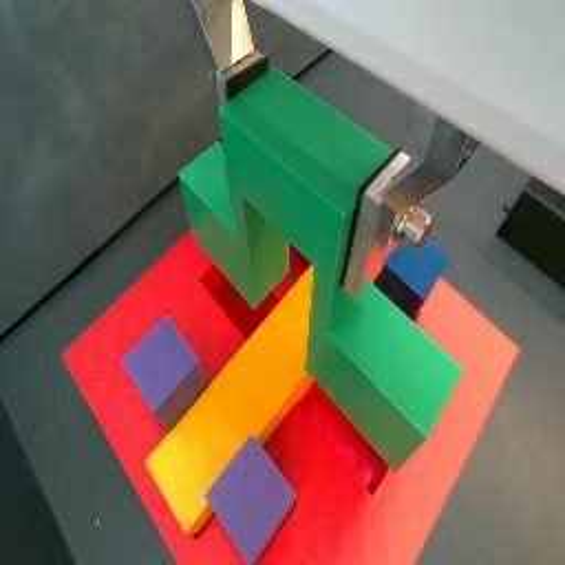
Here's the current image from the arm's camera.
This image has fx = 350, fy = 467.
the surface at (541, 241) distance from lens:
315 mm
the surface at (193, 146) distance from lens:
375 mm
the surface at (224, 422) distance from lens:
194 mm
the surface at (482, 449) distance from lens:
265 mm
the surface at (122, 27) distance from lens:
326 mm
